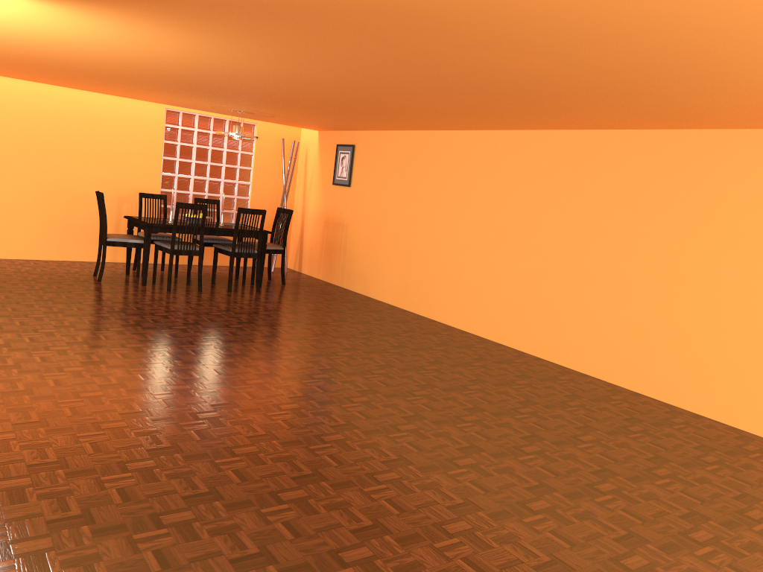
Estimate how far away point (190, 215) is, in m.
6.456
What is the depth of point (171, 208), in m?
6.234
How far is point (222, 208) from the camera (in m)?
6.617
